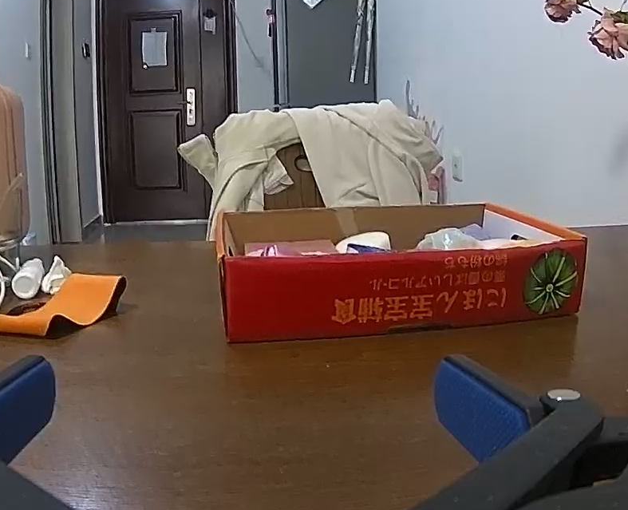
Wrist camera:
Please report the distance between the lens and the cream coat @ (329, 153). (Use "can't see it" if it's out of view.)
1.35 m

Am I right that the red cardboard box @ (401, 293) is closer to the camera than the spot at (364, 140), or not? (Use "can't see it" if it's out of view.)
yes

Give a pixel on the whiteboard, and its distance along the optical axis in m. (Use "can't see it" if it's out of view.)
can't see it

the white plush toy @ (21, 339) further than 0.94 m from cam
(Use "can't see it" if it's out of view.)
can't see it

